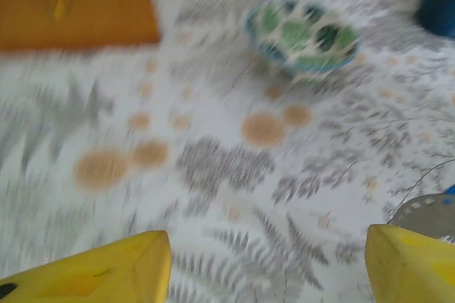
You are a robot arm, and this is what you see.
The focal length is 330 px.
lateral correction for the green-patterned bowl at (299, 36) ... right
